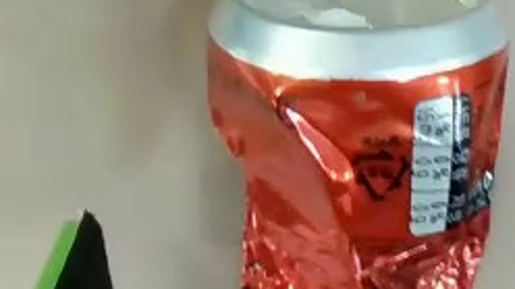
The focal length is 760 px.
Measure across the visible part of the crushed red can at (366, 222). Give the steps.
Real size ≈ 4.5 cm
Edges: (244, 222), (489, 222)
Size in pixels = 489 - 244 = 245 px
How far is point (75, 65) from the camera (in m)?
0.159
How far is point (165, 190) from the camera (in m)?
0.171
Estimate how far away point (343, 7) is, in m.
0.131
